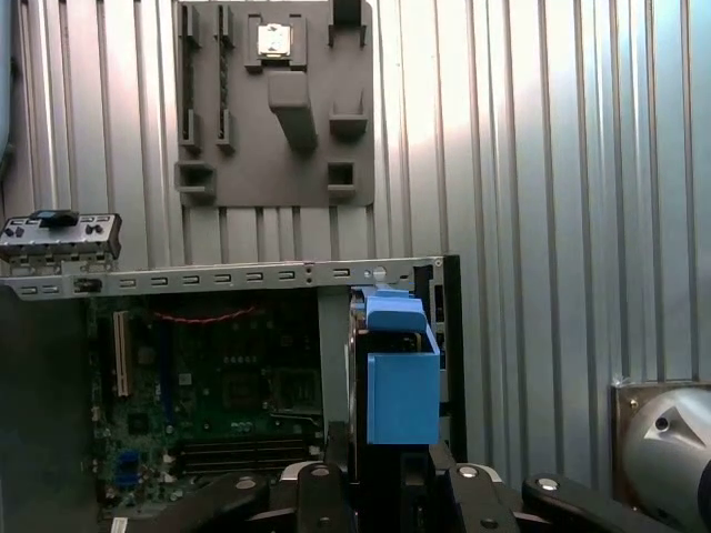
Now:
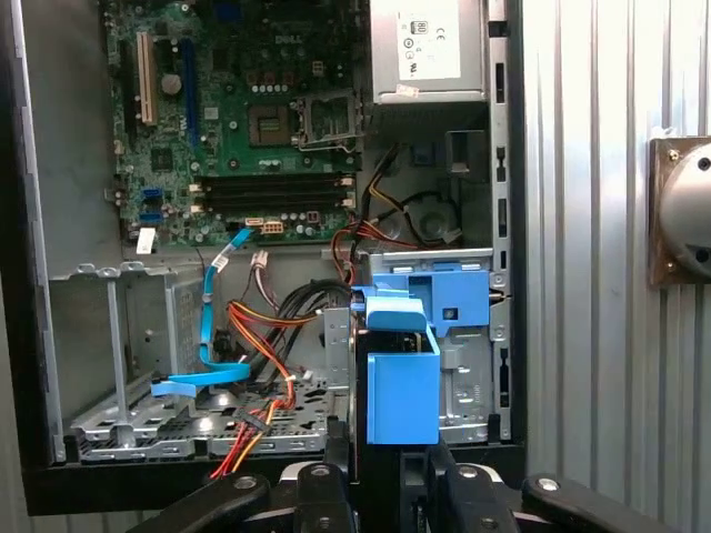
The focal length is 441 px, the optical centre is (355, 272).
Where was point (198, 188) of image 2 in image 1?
[171, 460]
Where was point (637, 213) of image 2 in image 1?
[600, 452]
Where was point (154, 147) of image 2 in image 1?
[131, 411]
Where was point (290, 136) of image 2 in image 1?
[261, 400]
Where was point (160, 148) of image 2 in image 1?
[136, 412]
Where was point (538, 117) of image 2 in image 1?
[501, 366]
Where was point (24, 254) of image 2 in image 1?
out of view
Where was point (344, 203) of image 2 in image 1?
hidden
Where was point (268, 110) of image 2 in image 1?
[240, 377]
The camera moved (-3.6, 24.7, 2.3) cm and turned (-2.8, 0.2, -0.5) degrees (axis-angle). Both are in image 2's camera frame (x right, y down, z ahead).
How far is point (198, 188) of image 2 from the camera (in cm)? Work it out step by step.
In image 1: (171, 460)
Lens distortion: small
Corrected for the turn = (171, 460) rotated by (2.8, -0.2, 0.5) degrees = (171, 434)
Shift in y = 434 − 188 = 246 px
Pixels from centre = 434 − 272 = 162 px
Depth = (focal length × move down − pixels from centre × move ahead) ÷ shift = (441 × 24.7 − 162 × 2.3) ÷ 246 = (10892.7 − 372.6) ÷ 246 = 10520.1 ÷ 246 = 42.8 cm
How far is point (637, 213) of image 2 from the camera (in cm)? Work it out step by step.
In image 1: (600, 452)
Lens distortion: small
Corrected for the turn = (600, 452) rotated by (2.8, -0.2, 0.5) degrees = (592, 429)
Shift in y = 429 − 213 = 216 px
Pixels from centre = 429 − 272 = 157 px
Depth = (focal length × move down − pixels from centre × move ahead) ÷ shift = (441 × 24.7 − 157 × 2.3) ÷ 216 = (10892.7 − 361.1) ÷ 216 = 10531.6 ÷ 216 = 48.8 cm
